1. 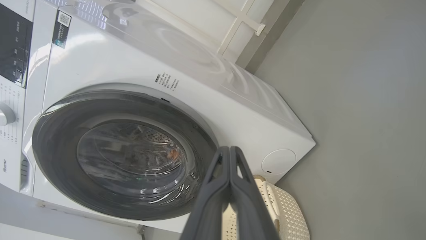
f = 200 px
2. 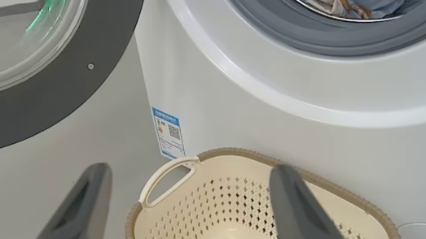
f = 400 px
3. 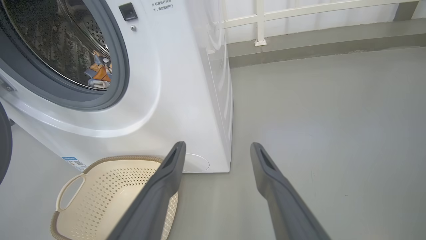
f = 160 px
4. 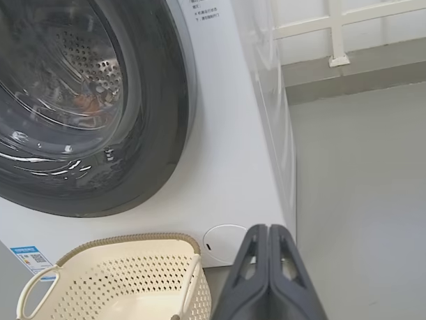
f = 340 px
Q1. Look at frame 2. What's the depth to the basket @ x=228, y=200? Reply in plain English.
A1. Looks like 61 cm.

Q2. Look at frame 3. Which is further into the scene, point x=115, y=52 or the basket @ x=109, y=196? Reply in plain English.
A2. The basket @ x=109, y=196 is further away.

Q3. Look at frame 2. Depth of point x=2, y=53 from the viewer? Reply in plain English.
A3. Approximately 41 cm.

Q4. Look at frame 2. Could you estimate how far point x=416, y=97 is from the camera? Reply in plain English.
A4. That's 41 cm.

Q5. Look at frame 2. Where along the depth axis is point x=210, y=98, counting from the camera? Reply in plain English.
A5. Estimated at 58 cm.

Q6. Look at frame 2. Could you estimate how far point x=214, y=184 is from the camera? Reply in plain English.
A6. Its depth is about 59 cm.

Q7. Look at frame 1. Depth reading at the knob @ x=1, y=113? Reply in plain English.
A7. Estimated at 40 cm.

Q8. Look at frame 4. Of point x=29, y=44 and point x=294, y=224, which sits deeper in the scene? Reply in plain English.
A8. Point x=294, y=224 is further away.

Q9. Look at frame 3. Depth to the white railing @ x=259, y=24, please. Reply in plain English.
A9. Close to 95 cm.

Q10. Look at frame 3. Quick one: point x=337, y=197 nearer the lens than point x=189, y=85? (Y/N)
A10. N

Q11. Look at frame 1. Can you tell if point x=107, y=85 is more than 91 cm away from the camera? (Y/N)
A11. N

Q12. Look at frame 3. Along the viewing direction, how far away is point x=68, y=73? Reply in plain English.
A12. It's 44 cm away.

